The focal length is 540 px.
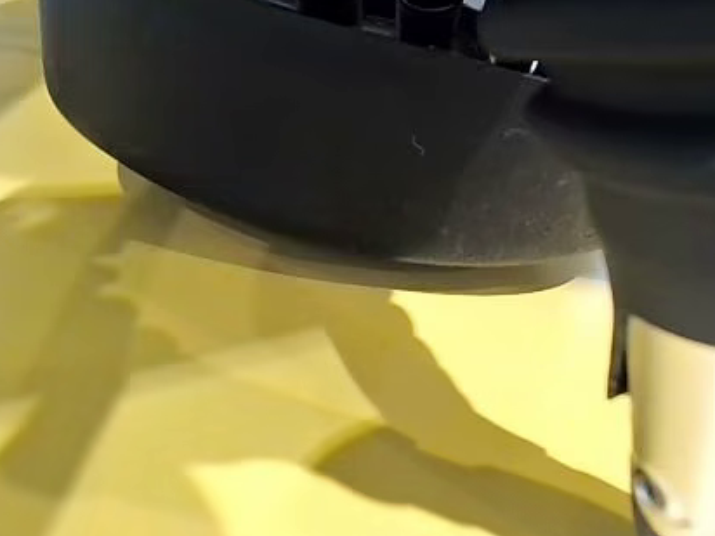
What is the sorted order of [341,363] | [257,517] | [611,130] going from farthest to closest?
[341,363] → [257,517] → [611,130]

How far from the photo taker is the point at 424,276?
0.137 m

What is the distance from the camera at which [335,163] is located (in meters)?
0.106

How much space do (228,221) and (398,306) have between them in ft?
0.171

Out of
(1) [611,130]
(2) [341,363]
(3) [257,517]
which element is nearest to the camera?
(1) [611,130]

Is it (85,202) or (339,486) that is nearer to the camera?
(339,486)

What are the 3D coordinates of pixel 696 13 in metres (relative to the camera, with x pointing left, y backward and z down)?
(-0.029, -0.045, -0.022)

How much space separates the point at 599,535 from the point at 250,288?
84 mm

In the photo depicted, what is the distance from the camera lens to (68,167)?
15.6 centimetres

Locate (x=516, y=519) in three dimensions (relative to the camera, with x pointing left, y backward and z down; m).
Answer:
(-0.026, -0.090, 0.041)

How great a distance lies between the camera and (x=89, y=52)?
0.373 feet

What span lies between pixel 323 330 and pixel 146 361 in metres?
0.036

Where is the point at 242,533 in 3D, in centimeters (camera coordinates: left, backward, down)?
(1.7, -8.2, 4.0)

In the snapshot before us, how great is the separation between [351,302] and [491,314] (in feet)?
0.112

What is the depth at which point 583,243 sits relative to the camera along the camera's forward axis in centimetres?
12.6

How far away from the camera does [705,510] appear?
0.232ft

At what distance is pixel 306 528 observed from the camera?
0.084 meters

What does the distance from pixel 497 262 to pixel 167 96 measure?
0.255 ft

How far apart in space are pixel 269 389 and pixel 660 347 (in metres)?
0.067

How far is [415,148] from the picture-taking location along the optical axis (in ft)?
0.339

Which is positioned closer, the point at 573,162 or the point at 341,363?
the point at 573,162

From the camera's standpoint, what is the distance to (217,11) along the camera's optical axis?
9.6cm

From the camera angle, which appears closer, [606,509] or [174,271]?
[606,509]
